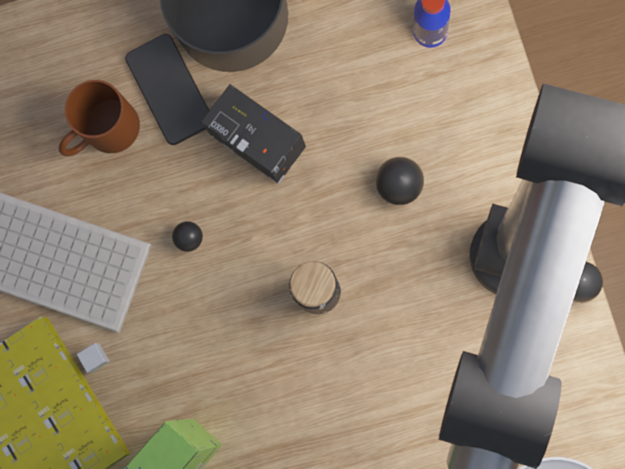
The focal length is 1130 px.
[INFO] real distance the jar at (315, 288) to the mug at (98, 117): 1.4 feet.
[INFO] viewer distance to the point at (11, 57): 5.4 feet.
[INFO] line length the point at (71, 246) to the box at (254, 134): 1.0 feet.
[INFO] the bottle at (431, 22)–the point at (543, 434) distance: 2.2 feet.
